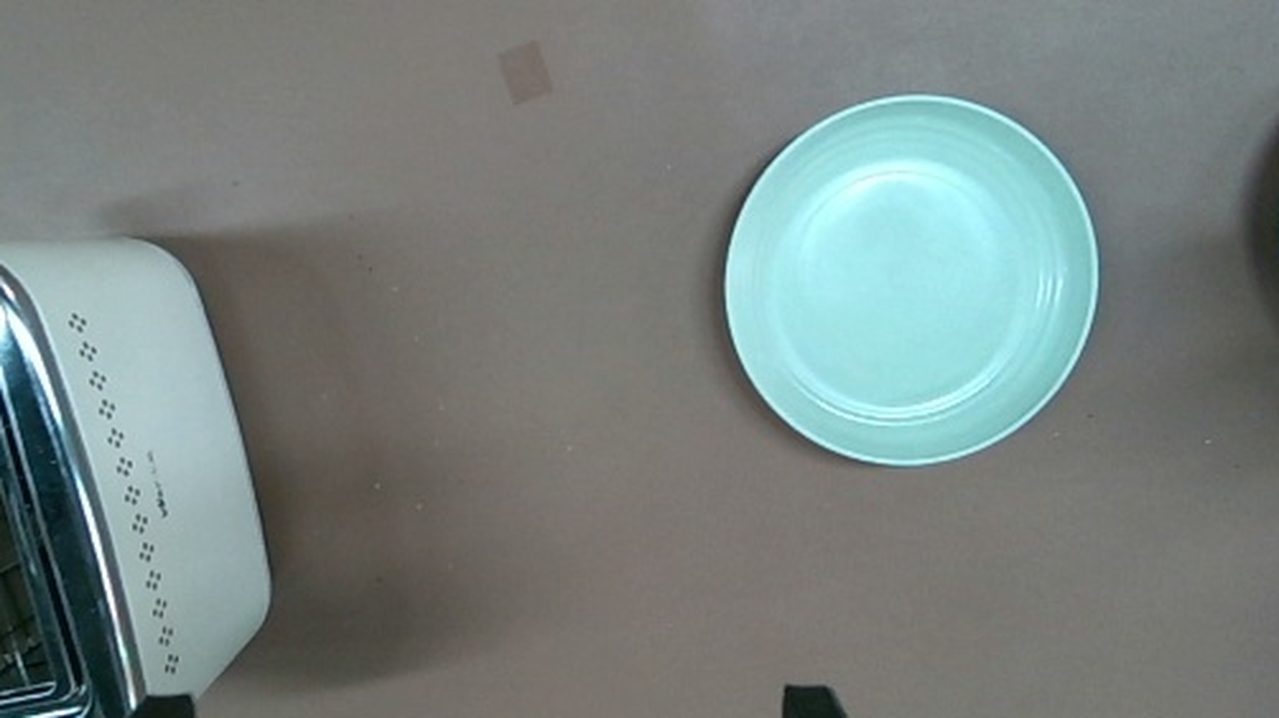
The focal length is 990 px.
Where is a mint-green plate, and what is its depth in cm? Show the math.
Pixel: (915, 258)
Endpoints: (727, 281), (1096, 281)
Size in the image = 1096 - 727 = 369 px
Actual size ≈ 20.1 cm
Distance from the camera = focal length * actual size / size in the image = 990 * 20.1 / 369 = 53.9 cm
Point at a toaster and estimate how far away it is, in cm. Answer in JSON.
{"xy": [44, 380], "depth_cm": 40.0}
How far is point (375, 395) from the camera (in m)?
0.58
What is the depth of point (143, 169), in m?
0.57
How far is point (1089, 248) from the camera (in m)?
0.53
